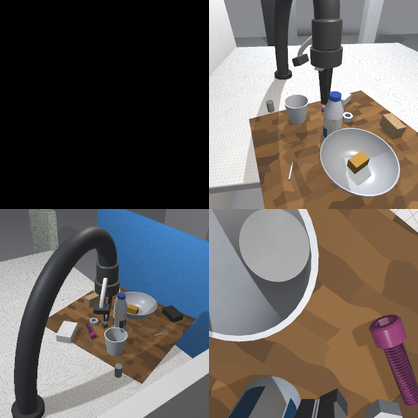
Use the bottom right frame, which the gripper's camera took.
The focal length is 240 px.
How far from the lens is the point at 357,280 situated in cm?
17.5

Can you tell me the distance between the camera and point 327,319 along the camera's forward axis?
7.43 inches

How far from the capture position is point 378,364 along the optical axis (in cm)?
19.5

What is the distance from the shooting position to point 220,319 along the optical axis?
12.7cm

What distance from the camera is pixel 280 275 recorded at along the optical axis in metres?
0.178

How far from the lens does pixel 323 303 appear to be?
0.607ft

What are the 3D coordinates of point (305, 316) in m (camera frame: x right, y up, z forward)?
(-0.006, -0.002, 0.190)

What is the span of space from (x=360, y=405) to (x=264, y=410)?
0.088 metres

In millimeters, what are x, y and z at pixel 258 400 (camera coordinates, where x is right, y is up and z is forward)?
(-41, -66, 182)

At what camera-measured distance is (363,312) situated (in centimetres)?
18.2

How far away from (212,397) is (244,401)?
6.1 cm

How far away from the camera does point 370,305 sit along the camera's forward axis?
180 mm

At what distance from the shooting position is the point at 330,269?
0.176m

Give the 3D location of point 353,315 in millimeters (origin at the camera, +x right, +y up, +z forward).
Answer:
(32, -2, 184)
